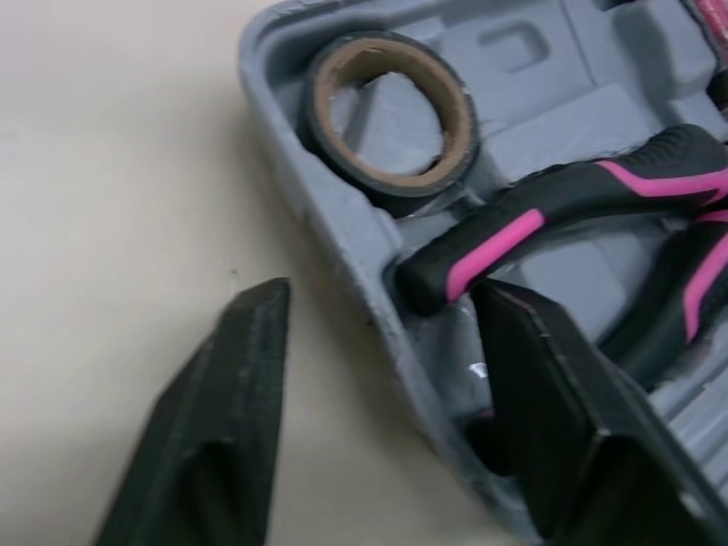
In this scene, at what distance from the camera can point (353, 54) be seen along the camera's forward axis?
0.10 m

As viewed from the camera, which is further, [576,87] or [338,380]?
[576,87]

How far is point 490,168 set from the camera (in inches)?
4.17

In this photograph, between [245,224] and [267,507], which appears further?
[245,224]

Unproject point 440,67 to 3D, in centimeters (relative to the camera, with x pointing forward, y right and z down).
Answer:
(10.3, 1.8, -4.7)

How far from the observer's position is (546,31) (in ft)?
0.42

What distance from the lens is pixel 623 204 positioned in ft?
0.35

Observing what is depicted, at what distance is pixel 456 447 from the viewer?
8.0cm

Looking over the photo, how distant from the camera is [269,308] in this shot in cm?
8.3

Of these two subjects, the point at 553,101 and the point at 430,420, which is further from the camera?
the point at 553,101

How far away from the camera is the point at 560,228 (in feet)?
0.34

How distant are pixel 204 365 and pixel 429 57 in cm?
8.3

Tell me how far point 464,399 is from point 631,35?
12.1 cm

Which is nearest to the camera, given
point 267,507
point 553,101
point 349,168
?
point 267,507

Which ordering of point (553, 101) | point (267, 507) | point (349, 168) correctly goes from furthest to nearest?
1. point (553, 101)
2. point (349, 168)
3. point (267, 507)

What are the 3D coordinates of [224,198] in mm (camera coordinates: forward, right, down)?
(106, -33, -17)

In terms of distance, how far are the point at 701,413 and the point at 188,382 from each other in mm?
119

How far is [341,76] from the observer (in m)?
0.10

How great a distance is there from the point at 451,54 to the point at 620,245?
0.227ft

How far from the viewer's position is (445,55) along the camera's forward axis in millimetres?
117

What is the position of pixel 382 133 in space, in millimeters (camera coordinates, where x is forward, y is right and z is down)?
(100, 4, -31)
